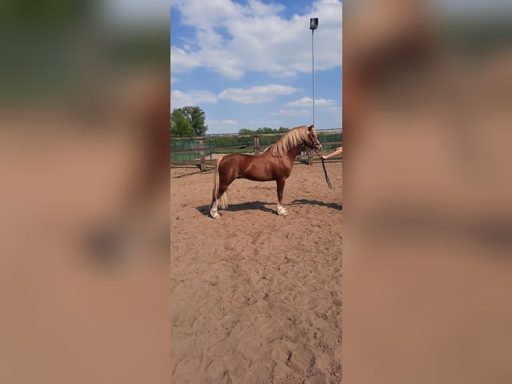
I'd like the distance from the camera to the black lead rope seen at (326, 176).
Approx. 4.43 m.

